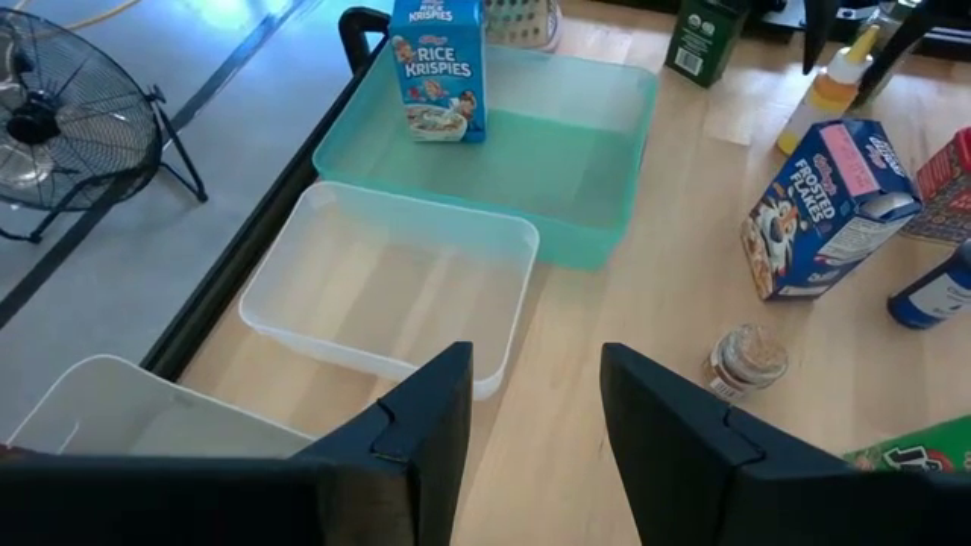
If the image were mirrored left to right before planning, on which side, right or left, would the spice jar appear?

left

If I push the small bottle at <835, 88> from its right side, will it move toward the centre or away from the centre of the photo?

toward the centre

Nudging the small bottle at <835, 88> so it sits further from the image's vertical centre line means moving it which way, left or right?

right

